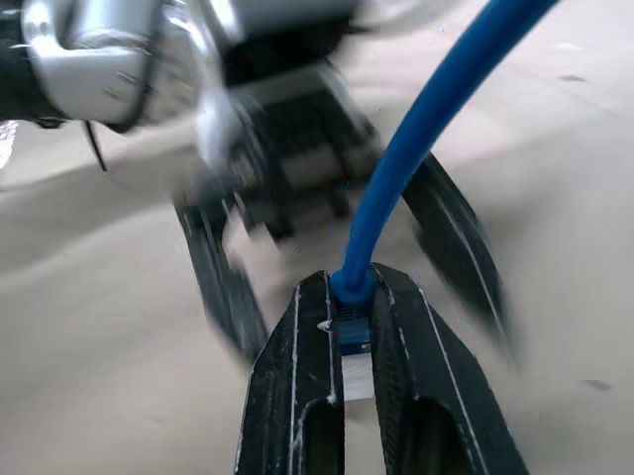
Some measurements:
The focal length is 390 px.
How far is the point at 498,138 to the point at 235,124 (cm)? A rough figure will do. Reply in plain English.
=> Close to 15 centimetres.
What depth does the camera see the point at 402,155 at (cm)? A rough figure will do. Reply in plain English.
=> 6 centimetres or so.
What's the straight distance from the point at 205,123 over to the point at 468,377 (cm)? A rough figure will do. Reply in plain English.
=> It's about 12 centimetres.
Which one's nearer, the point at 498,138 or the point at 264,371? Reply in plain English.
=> It looks like the point at 264,371 is nearer.
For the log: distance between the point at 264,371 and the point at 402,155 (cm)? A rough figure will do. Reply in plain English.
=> approx 4 centimetres
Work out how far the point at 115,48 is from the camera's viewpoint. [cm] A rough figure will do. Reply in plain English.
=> The depth is 18 centimetres.
